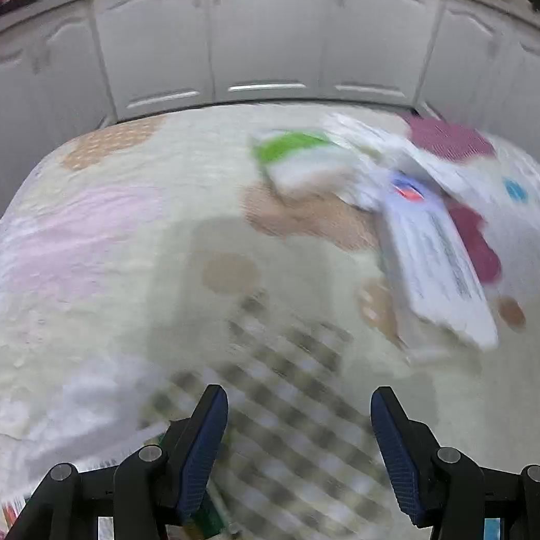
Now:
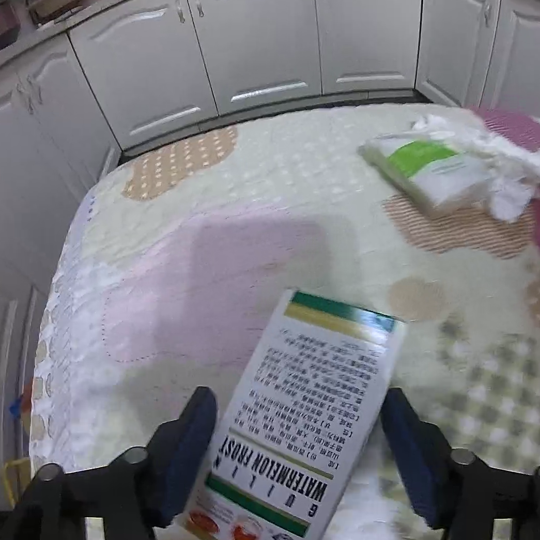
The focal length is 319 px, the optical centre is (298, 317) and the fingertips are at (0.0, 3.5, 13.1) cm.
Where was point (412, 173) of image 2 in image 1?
[270, 159]
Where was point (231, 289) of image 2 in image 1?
[97, 246]
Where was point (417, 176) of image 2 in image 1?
[274, 162]
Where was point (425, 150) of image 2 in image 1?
[297, 141]
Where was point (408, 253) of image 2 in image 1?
[241, 233]
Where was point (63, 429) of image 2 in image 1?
out of view
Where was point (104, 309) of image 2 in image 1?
[18, 252]
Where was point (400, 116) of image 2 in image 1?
[313, 115]
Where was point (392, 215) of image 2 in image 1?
[247, 198]
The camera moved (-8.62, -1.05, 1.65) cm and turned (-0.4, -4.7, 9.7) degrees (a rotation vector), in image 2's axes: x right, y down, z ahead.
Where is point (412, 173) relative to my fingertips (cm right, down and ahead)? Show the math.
In image 1: (270, 159)
Lens distortion: too large to triangulate
Estimated depth ≈ 17.2 cm
Right of the camera ≈ 6.9 cm
Down from the camera ≈ -8.8 cm
Offset = (right, down, depth) − fingertips = (6.9, -8.8, 17.2) − (0.0, 3.5, 13.1) = (6.9, -12.3, 4.1) cm
Is that point where the fingertips would close? no
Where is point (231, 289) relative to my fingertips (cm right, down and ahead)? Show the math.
In image 1: (97, 246)
Lens distortion: too large to triangulate
Estimated depth ≈ 16.6 cm
Right of the camera = (x − centre x) × depth ÷ focal length = (231 − 298) × 16.6 ÷ 319 = -3.5 cm
Down from the camera = (y − centre y) × depth ÷ focal length = (289 − 317) × 16.6 ÷ 319 = -1.5 cm
Offset = (right, down, depth) − fingertips = (-3.5, -1.5, 16.6) − (0.0, 3.5, 13.1) = (-3.5, -5.0, 3.5) cm
Is that point where the fingertips would close? no
